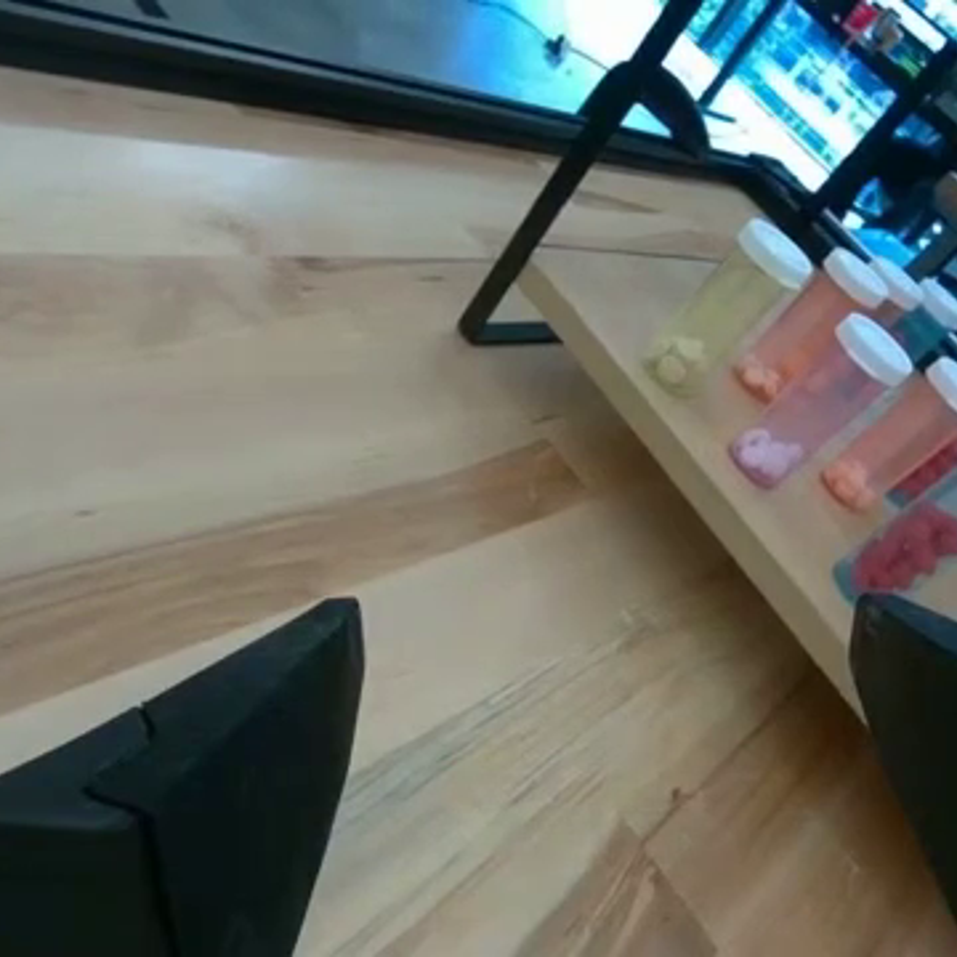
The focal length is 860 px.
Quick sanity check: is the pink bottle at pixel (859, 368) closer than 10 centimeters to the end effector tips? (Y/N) N.
